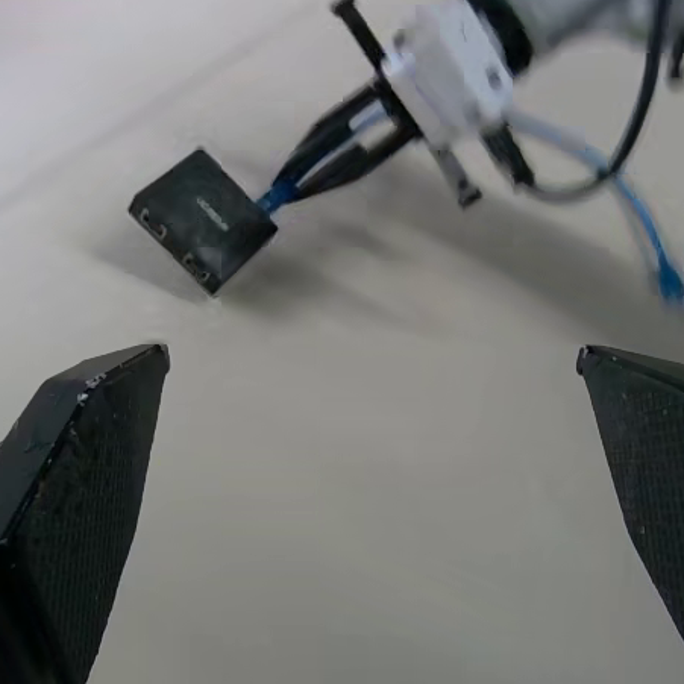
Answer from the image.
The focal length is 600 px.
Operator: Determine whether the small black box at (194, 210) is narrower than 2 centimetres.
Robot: no
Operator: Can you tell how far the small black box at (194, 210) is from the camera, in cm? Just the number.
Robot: 27.2
